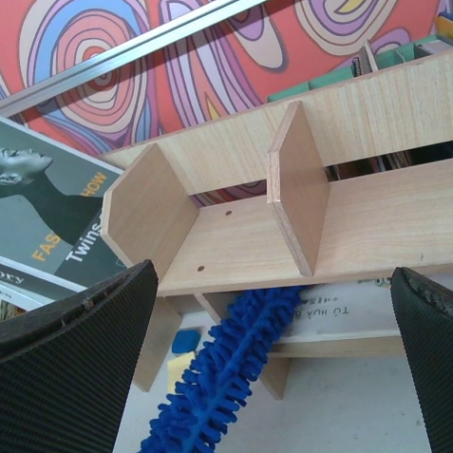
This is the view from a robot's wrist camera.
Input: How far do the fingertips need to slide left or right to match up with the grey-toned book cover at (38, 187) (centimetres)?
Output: 26.6 cm left, more or less.
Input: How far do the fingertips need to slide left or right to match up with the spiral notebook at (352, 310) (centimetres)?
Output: 8.7 cm right, more or less.
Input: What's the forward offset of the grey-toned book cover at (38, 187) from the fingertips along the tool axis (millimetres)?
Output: 216 mm from the fingertips.
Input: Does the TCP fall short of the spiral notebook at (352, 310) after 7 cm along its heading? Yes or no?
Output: Yes.
